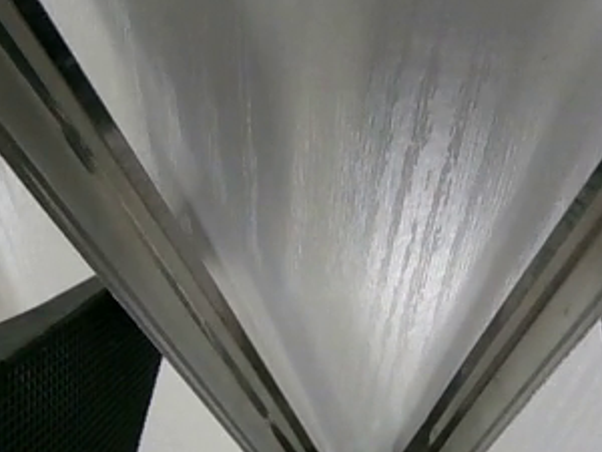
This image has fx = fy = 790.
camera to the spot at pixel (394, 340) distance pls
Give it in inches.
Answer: 6.7 inches
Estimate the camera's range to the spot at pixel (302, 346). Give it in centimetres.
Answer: 17.6 centimetres
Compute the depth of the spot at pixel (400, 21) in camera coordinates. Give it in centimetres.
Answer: 10.8 centimetres
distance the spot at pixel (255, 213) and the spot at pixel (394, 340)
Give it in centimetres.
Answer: 4.8 centimetres
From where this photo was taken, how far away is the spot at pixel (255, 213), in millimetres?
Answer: 144 millimetres
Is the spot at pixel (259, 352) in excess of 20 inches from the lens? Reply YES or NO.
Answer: NO
